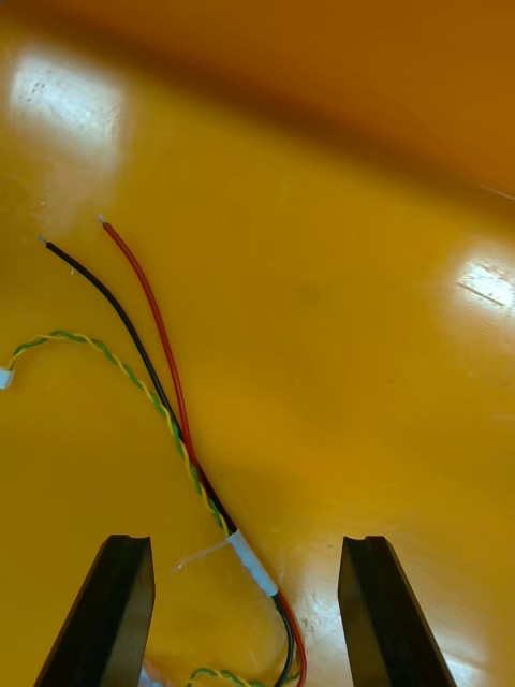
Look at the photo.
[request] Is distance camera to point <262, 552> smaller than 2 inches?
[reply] nope
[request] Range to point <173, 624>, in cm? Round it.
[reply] about 14 centimetres
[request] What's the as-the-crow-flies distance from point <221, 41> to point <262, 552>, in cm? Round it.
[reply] about 15 centimetres
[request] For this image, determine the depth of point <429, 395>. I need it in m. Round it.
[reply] about 0.12 metres
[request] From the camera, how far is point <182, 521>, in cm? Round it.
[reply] about 13 centimetres
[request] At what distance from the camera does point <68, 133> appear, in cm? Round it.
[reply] about 12 centimetres
